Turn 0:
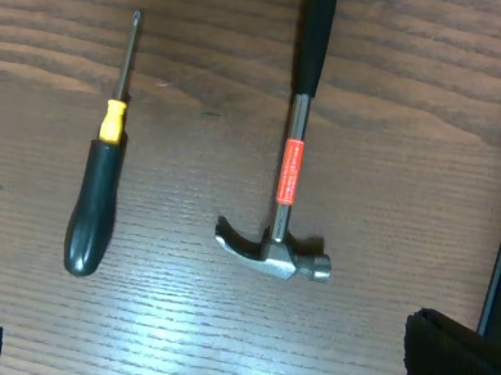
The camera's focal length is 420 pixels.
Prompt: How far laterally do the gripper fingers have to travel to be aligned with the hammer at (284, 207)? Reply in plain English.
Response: Approximately 45 millimetres to the right.

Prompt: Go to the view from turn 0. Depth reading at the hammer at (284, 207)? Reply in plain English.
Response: Its depth is about 230 millimetres.

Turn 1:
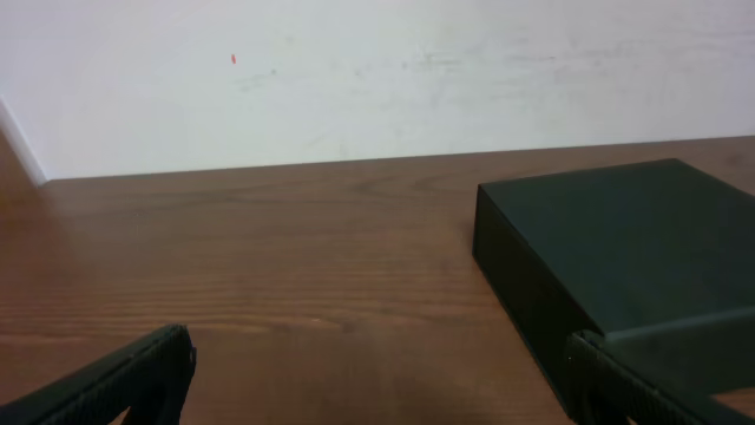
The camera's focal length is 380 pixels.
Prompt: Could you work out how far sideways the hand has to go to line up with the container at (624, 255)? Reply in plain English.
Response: Probably 161 millimetres to the right.

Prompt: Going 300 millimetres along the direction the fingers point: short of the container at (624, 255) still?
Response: no

